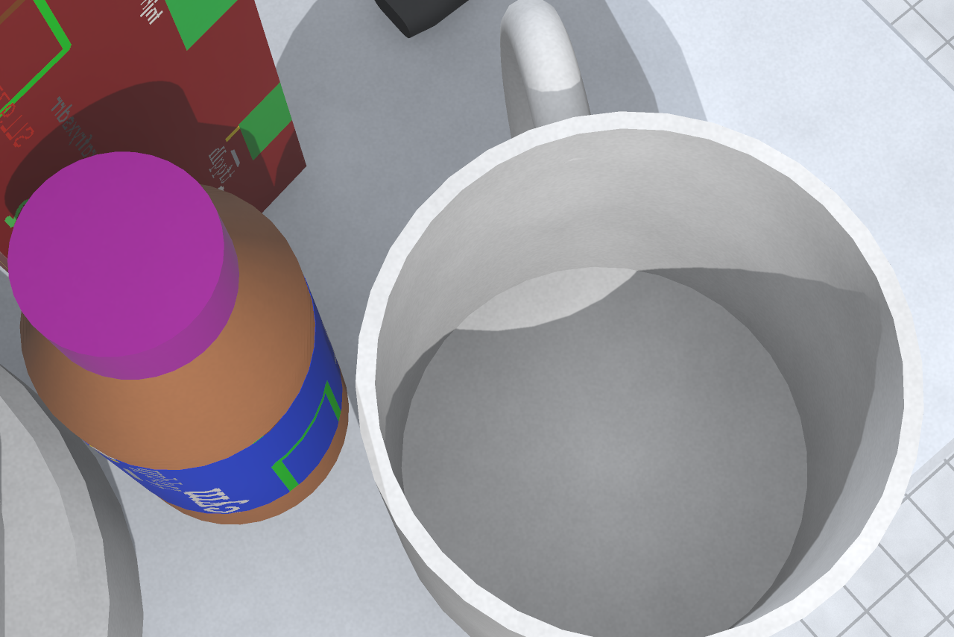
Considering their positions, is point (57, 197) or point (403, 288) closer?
point (57, 197)

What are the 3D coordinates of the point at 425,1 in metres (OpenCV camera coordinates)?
(-0.011, -0.068, 0.321)

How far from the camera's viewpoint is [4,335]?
31.0cm

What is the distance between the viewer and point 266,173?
30.2 cm

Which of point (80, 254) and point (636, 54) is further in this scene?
point (636, 54)

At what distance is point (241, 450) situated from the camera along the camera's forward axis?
240 mm

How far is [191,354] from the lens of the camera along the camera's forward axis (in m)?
0.213

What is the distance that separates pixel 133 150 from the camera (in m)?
0.248

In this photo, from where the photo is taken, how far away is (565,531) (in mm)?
294

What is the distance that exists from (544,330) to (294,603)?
74mm

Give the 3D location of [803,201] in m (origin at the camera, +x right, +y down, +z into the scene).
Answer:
(0.053, -0.019, 0.240)

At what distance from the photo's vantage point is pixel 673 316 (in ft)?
1.004

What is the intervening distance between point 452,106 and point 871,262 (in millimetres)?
119

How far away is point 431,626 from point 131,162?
0.407ft

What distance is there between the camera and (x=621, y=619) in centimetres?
28.9

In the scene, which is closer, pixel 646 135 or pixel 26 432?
pixel 646 135

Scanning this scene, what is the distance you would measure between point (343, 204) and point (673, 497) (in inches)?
3.65

